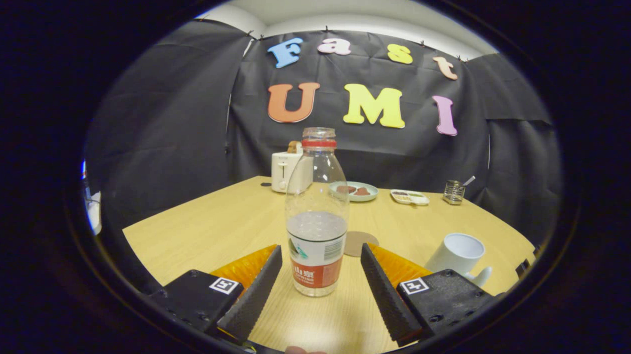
Between the small metal holder @ (x=453, y=192) and the wooden table @ (x=212, y=228), the nearer to the camera turns out to be the wooden table.
Between the spot at (x=191, y=206) and the small white dish @ (x=410, y=197), the nearer to the camera turns out to be the spot at (x=191, y=206).
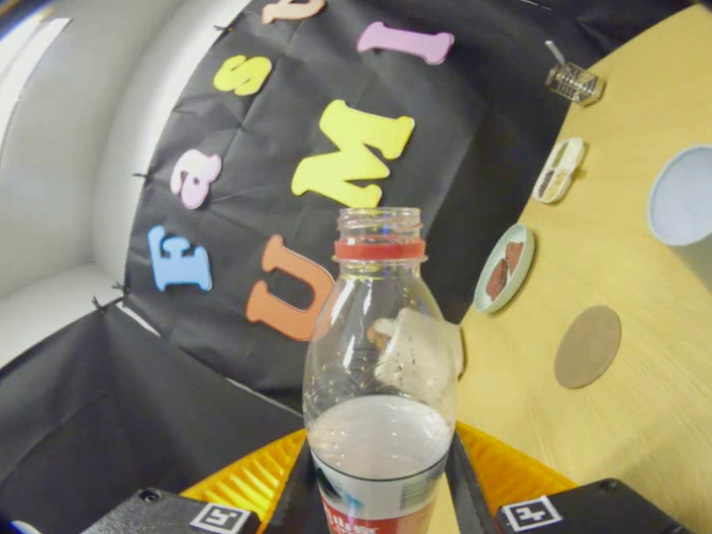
Between the red-and-white label @ (x=379, y=514) and the spot at (x=193, y=224), the nearer to the camera turns out to be the red-and-white label @ (x=379, y=514).
Between the round brown-grey coaster @ (x=588, y=346) and the spot at (x=260, y=379), the nearer to the camera turns out to be the round brown-grey coaster @ (x=588, y=346).
